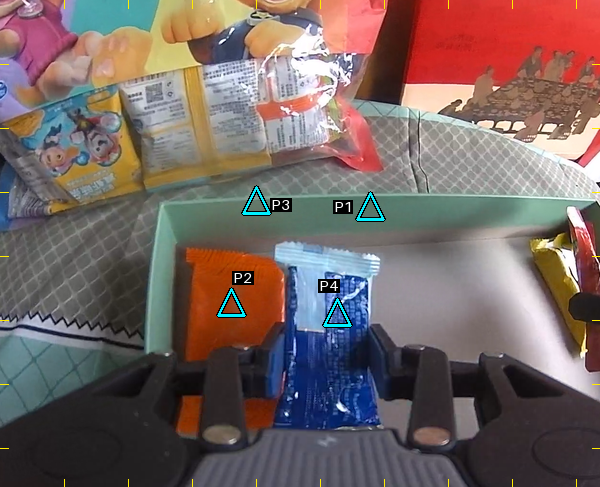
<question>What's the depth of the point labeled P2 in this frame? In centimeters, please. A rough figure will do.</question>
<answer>20 centimetres.</answer>
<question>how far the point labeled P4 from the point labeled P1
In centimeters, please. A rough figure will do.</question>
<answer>10 centimetres.</answer>
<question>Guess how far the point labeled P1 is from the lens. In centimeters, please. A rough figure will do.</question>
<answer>22 centimetres.</answer>
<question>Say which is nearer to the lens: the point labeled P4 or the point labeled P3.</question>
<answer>The point labeled P4.</answer>
